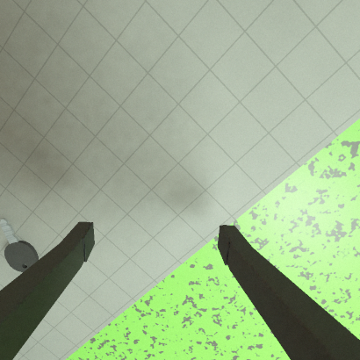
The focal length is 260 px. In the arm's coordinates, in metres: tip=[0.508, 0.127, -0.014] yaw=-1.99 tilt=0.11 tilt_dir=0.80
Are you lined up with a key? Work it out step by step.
Key: pixel (17, 249)
Spot straight below the gripper: (162, 212)
Offset right in the image ~ -0.103 m
Offset up in the image ~ -0.034 m
Image right, in the arm's axes = (cos(yaw), sin(yaw)) = (cos(-1.99), sin(-1.99)) = (-0.407, -0.913)
Image up, in the arm's axes = (-sin(yaw), cos(yaw)) = (0.913, -0.407)
Move = offset right * image right + offset up * image up = -0.103 * (-0.407, -0.913) + (-0.034) * (0.913, -0.407) = (0.011, 0.108) m
New position = tip + move = (0.508, 0.127) + (0.011, 0.108) = (0.519, 0.235) m
Length of the move = sqrt(0.011**2 + 0.108**2) = 0.109 m
Lined up (within 0.02 m)? 0.109 >= 0.02, so no
